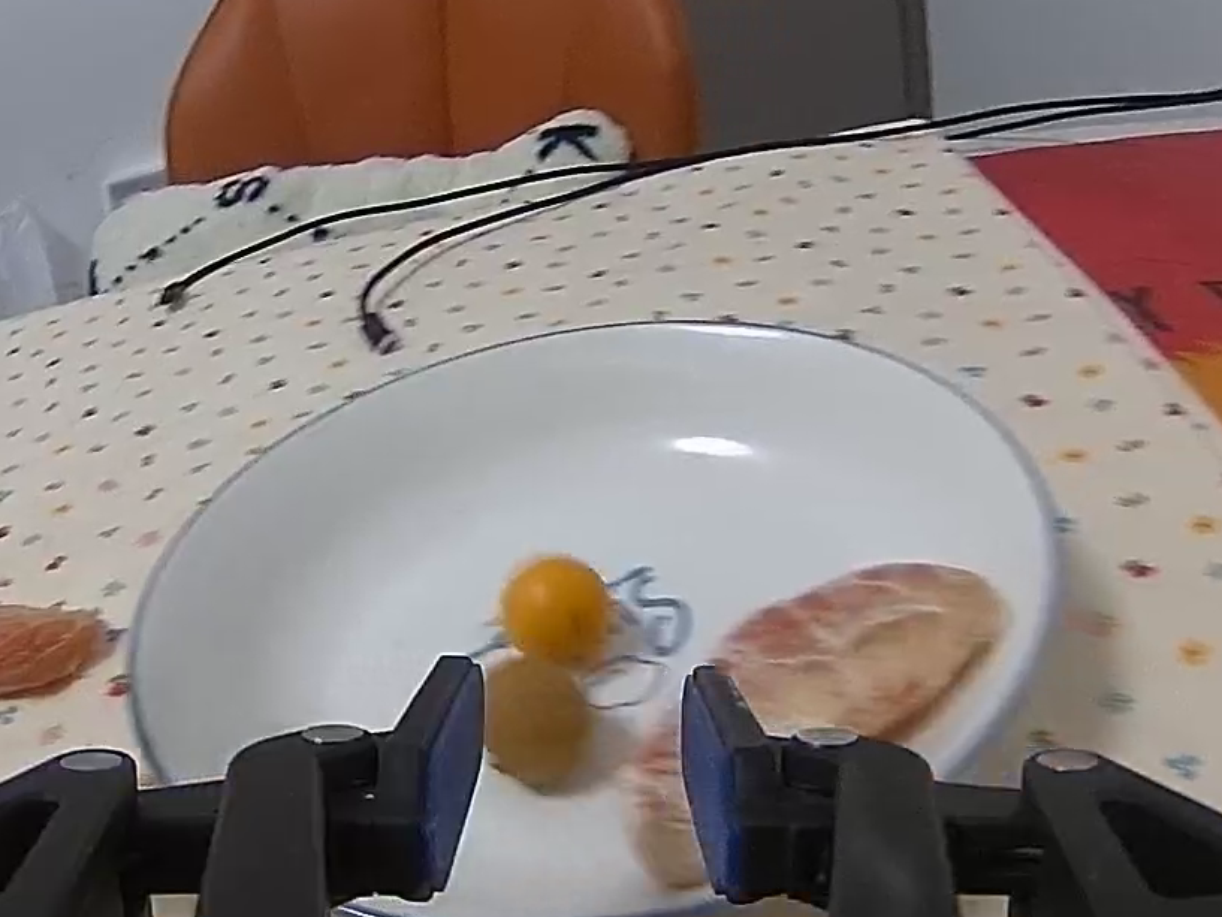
* **the small yellow fruit seen at <551, 609> width, estimated:** 1.0 inches
